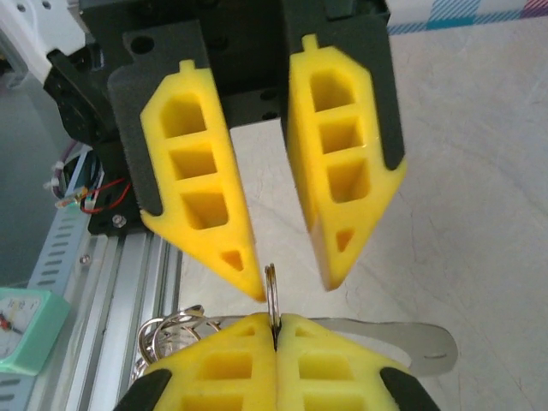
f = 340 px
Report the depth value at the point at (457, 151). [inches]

15.2 in.

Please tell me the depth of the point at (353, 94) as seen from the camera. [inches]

3.5 in.

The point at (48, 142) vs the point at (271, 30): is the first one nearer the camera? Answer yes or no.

No.

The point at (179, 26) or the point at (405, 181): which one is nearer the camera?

The point at (179, 26).

